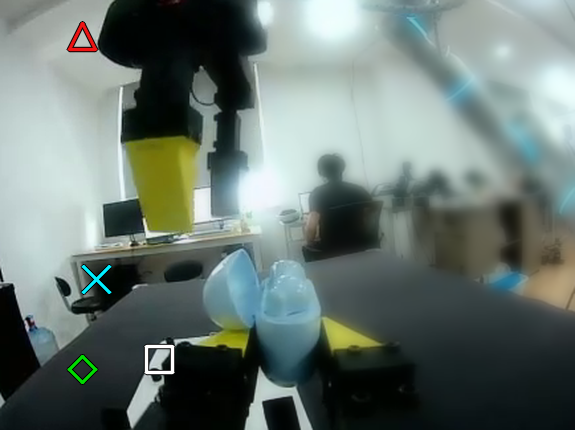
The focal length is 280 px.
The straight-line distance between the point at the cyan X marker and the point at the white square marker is 2.51 m.
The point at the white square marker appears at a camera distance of 0.28 m.
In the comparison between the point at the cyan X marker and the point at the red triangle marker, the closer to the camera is the point at the red triangle marker.
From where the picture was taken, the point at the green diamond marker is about 0.24 m away.
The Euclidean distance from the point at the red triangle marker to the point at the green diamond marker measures 2.49 m.
